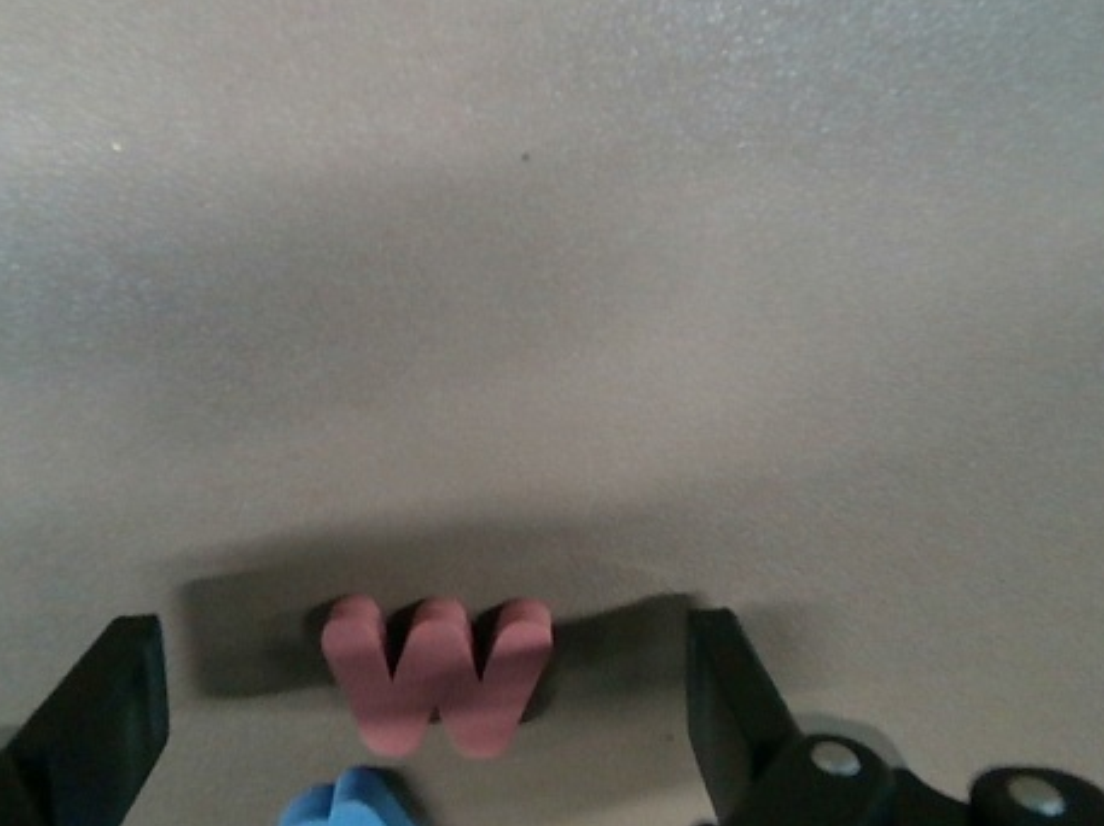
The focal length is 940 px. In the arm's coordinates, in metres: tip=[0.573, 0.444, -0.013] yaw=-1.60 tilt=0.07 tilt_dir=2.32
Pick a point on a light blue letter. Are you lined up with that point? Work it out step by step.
Light blue letter: at (358, 822)
Going straight down, the gripper lands at: (426, 628)
Gap right in the picture ≈ -0.010 m
Gap up in the picture ≈ -0.026 m
Picture right, in the arm's axes = (cos(yaw), sin(yaw)) = (cos(-1.60), sin(-1.60)) = (-0.029, -1.000)
Picture up, in the arm's axes = (-sin(yaw), cos(yaw)) = (1.000, -0.029)
Move = gap right × picture right + gap up × picture up = -0.010 × (-0.029, -1.000) + (-0.026) × (1.000, -0.029) = (-0.026, 0.011) m
Goal = tip + move = (0.573, 0.444) + (-0.026, 0.011) = (0.547, 0.455) m
Length of the move = √((-0.026)² + 0.011²) = 0.028 m
Lined up (within 0.02 m)? 0.028 ≥ 0.02, so no
